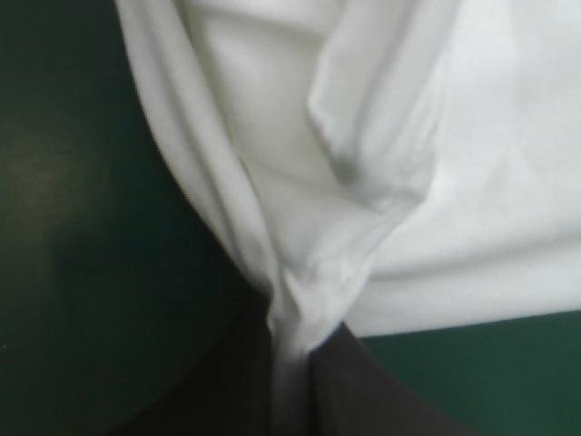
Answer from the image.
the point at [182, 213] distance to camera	4.2 inches.
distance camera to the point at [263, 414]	2.6 inches.
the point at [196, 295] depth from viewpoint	4.4 inches.
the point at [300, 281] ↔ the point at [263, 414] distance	1.3 inches.
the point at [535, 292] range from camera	4.5 inches.
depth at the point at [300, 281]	3.7 inches.
